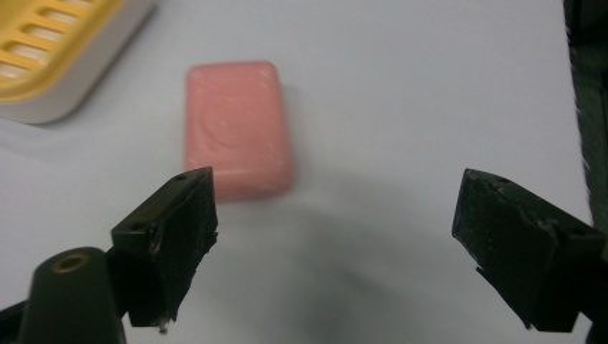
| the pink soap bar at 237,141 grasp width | 5.0cm |
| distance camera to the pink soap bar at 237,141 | 15.3cm |
